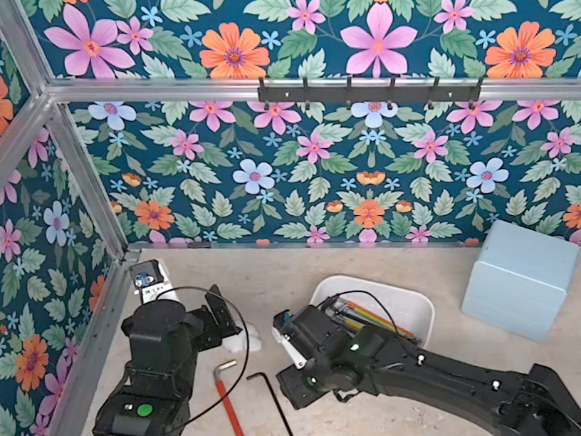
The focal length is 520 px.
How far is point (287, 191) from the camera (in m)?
1.155
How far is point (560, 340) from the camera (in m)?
1.072
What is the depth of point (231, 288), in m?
1.154
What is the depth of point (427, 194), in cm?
115.7
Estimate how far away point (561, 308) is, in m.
0.961
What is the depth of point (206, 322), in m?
0.691
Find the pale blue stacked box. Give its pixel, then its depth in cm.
(522, 281), 94.9 cm
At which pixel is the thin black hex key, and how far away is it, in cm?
(278, 405), 96.8 cm
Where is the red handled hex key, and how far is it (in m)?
(219, 385), 0.994 m
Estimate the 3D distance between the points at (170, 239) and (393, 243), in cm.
53.7
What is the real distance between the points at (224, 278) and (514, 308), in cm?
62.5
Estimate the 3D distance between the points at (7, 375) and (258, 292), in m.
0.483
